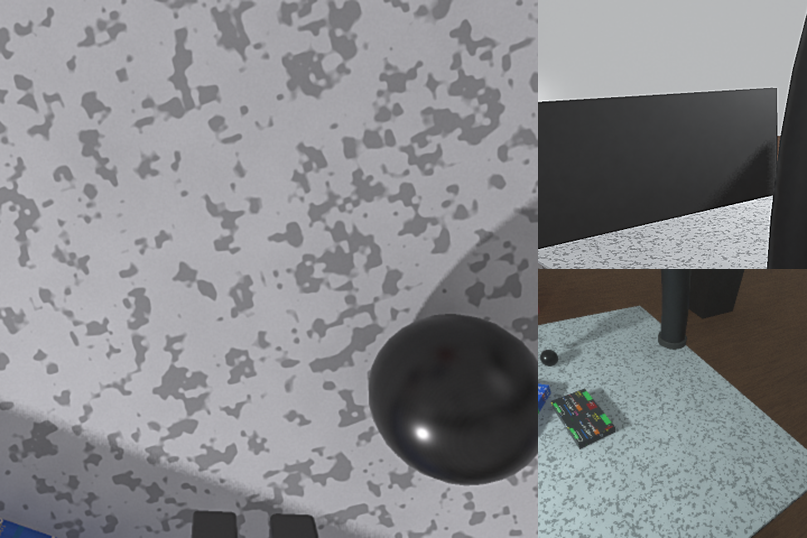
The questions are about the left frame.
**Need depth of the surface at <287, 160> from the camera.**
~148 mm

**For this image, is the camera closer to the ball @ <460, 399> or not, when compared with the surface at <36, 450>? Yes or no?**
yes

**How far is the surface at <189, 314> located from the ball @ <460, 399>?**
~75 mm

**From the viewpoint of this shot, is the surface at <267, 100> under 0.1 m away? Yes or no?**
no

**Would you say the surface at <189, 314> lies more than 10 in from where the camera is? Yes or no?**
no

